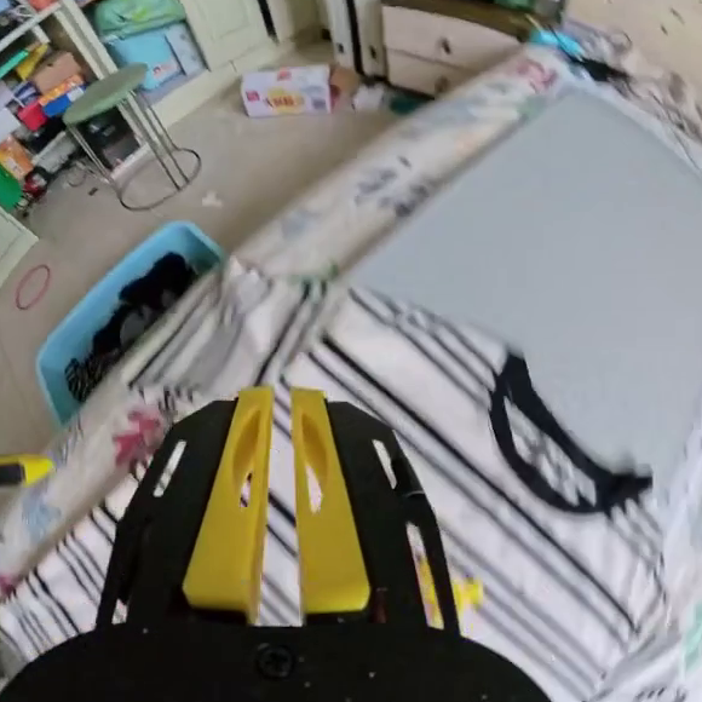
please estimate depth for the spot at [316, 668]
1) 0.037 metres
2) 0.023 metres
3) 0.062 metres
=> 1)
Distance from camera: which is greater, the spot at [81, 174] or the spot at [350, 257]?
1) the spot at [81, 174]
2) the spot at [350, 257]
=> 1)
how far away is the spot at [165, 245] from the camera in this shot
1) 0.686 metres
2) 1.204 metres
3) 2.113 metres
4) 0.391 metres
=> 1)
From the camera's point of view, which is nearer: the spot at [132, 460] or the spot at [58, 309]?
1) the spot at [58, 309]
2) the spot at [132, 460]
=> 2)
how far away is the spot at [262, 114] from the camera in this shot
1) 0.830 metres
2) 1.234 metres
=> 2)
What's the distance between the spot at [316, 668] and the spot at [81, 174]?
1) 2.058 metres
2) 3.592 metres
=> 1)
Could you work out the distance between the spot at [165, 245] and the spot at [58, 309]?
1) 0.671 metres
2) 0.416 metres
=> 1)
